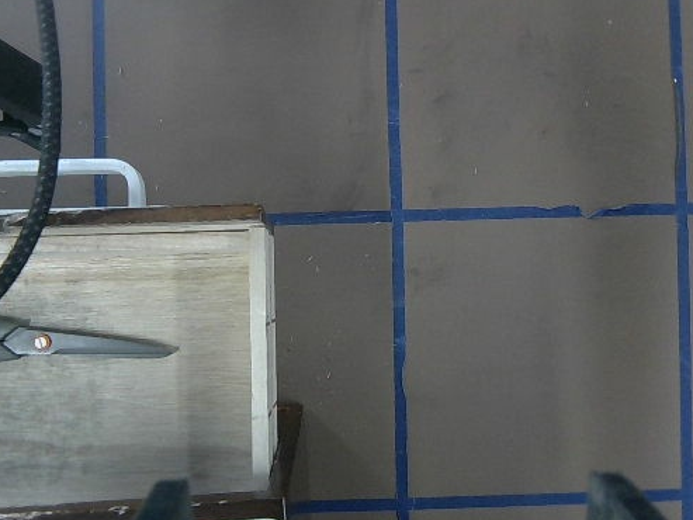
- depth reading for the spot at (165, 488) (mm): 139
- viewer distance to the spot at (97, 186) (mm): 537
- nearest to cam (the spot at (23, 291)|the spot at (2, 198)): spot at (23, 291)
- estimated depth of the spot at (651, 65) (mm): 548
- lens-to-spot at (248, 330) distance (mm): 415
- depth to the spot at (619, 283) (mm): 547
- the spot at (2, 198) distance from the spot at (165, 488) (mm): 476
